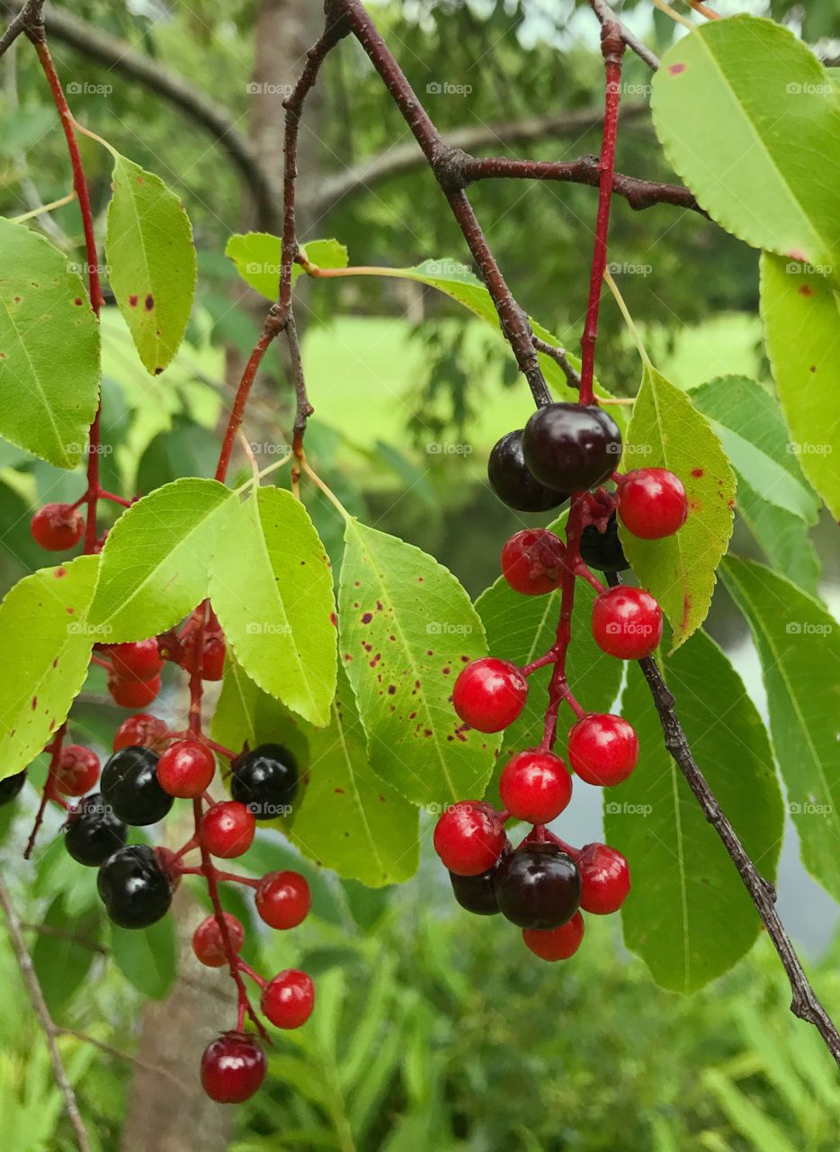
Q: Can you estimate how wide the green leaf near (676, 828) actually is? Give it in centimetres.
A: 2.3 centimetres
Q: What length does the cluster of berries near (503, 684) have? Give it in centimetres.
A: 5.8 centimetres
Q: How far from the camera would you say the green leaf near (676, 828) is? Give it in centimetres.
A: 20.6 centimetres
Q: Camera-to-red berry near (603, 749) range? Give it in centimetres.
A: 17.2 centimetres
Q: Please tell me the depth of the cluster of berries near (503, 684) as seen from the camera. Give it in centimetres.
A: 17.1 centimetres
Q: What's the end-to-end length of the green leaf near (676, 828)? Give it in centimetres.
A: 4.6 centimetres
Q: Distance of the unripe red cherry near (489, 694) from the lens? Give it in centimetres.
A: 17.1 centimetres
